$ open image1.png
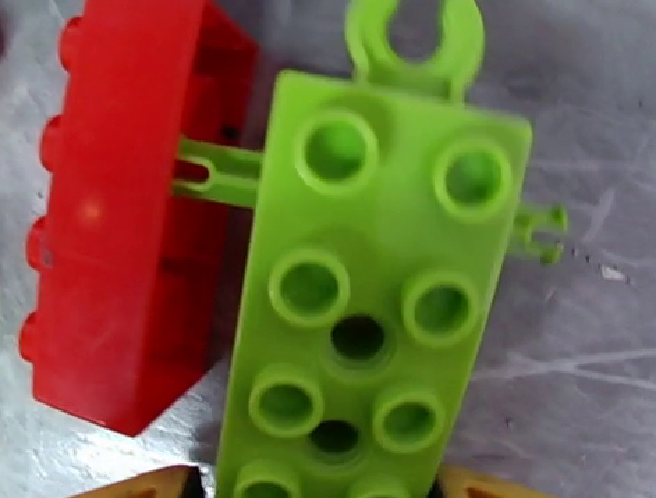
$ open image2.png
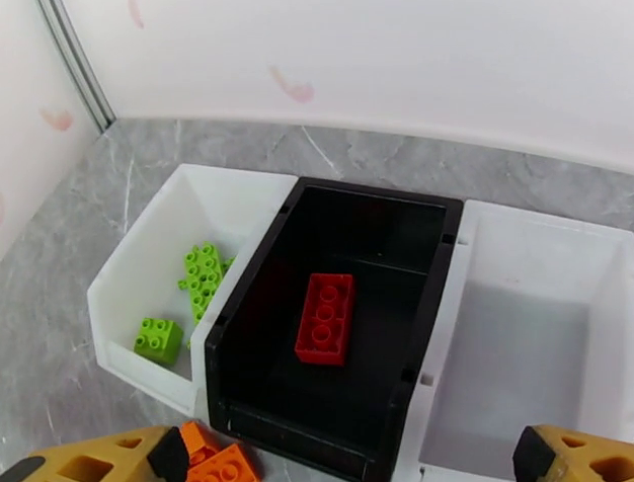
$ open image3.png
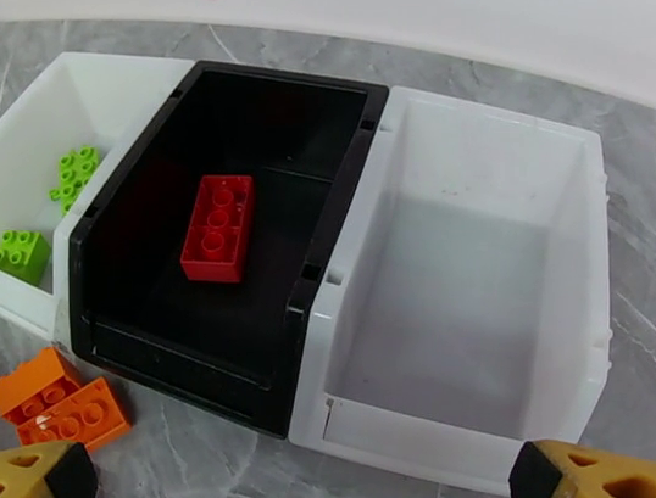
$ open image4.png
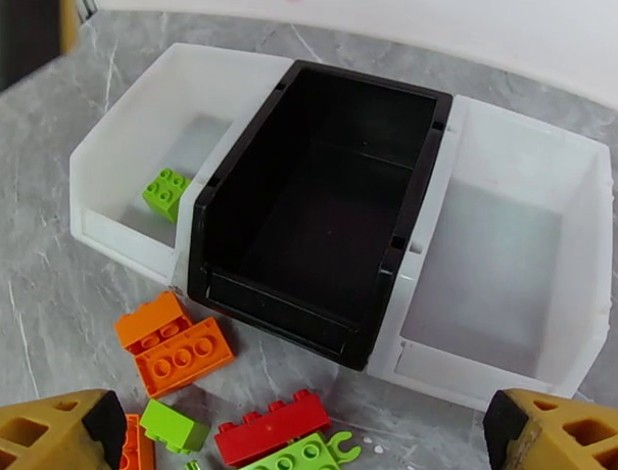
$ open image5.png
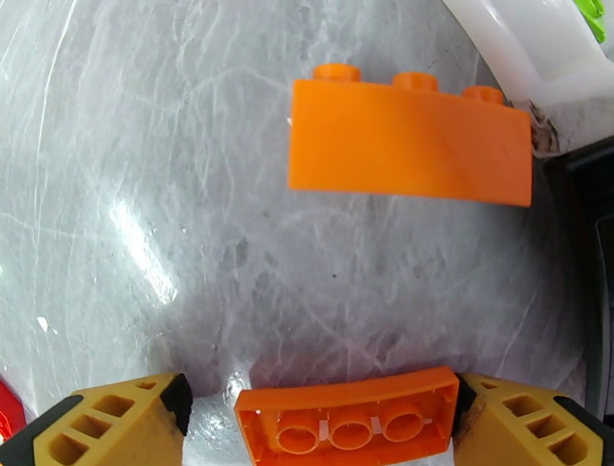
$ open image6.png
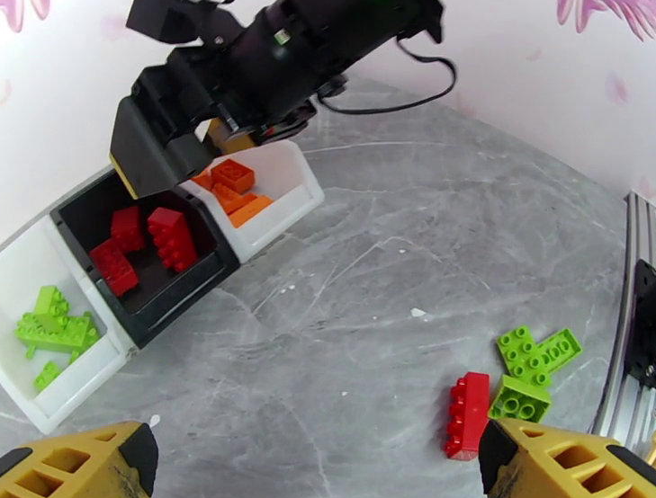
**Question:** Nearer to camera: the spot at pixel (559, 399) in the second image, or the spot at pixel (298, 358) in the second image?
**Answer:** The spot at pixel (559, 399) in the second image

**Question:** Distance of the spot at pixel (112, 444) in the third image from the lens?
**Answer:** 240 mm

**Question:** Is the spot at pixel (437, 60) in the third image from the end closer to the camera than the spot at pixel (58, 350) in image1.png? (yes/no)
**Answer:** No

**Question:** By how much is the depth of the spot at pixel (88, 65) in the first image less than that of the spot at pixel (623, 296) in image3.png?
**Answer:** 202 mm

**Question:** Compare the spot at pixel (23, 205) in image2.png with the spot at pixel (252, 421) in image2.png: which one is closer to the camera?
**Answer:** The spot at pixel (252, 421) in image2.png

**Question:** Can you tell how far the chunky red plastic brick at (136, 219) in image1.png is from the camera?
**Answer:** 74 mm

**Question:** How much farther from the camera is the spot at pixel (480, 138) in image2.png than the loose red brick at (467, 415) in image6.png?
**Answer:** 189 mm

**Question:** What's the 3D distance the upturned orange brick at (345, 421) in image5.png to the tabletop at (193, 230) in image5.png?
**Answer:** 68 mm

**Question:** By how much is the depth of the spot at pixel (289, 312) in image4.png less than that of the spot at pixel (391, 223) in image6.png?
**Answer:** 177 mm

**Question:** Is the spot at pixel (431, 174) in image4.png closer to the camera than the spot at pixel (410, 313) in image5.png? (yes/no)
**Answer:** No

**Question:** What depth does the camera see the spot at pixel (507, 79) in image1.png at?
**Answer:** 96 mm

